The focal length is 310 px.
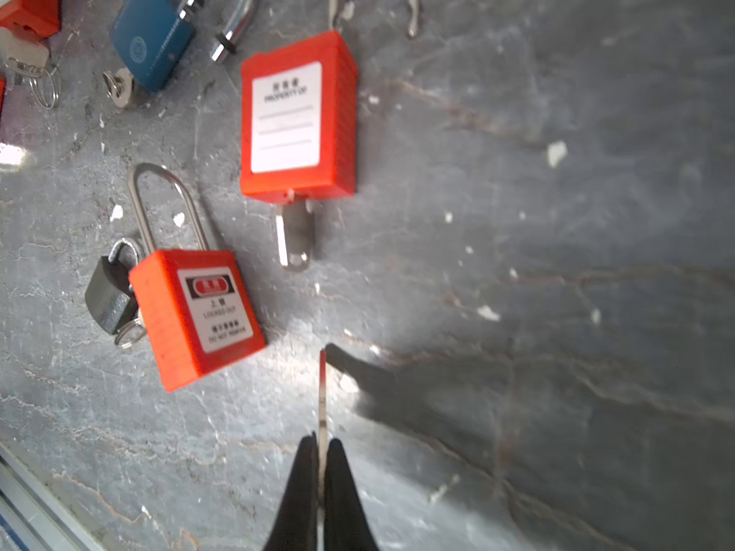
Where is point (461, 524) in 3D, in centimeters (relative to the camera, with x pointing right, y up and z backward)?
(3.1, -7.9, -11.2)

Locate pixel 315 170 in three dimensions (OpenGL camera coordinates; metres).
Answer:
(-0.018, 0.032, -0.098)

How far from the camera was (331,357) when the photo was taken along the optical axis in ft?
0.403

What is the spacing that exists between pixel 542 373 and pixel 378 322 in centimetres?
5.2

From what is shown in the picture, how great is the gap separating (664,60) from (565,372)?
80 mm

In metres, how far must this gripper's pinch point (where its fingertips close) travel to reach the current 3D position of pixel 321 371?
0.030

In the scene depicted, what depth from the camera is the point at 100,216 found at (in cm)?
16.4

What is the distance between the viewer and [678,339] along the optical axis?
3.68 inches

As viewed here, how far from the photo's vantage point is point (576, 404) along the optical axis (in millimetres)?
100

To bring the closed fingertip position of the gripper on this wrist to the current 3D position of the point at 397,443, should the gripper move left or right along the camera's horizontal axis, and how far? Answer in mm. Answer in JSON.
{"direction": "right", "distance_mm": 26}

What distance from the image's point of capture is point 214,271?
4.68 inches

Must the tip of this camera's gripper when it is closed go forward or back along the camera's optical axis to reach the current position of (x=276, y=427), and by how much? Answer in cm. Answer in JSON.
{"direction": "forward", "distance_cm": 3.9}

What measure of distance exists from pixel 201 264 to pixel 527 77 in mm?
124

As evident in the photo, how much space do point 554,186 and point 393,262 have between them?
5.1cm

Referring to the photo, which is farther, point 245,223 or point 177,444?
point 177,444

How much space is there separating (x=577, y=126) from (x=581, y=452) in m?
0.087

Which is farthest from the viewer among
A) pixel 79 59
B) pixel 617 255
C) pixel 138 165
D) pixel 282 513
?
pixel 79 59

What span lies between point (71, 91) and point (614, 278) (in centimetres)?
28.2

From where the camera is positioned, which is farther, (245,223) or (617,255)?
(245,223)

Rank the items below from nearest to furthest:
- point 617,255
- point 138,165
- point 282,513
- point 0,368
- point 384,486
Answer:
point 282,513 → point 617,255 → point 384,486 → point 138,165 → point 0,368

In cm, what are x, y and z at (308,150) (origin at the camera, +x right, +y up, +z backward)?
(-2.0, 3.8, -9.9)

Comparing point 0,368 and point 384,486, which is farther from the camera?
point 0,368

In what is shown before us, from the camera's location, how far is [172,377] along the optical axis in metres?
0.101

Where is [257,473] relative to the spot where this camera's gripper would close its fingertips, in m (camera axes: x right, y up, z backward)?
(-0.035, -0.035, -0.044)

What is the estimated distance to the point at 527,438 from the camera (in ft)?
0.342

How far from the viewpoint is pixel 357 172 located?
0.116 meters

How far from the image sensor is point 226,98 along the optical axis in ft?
0.433
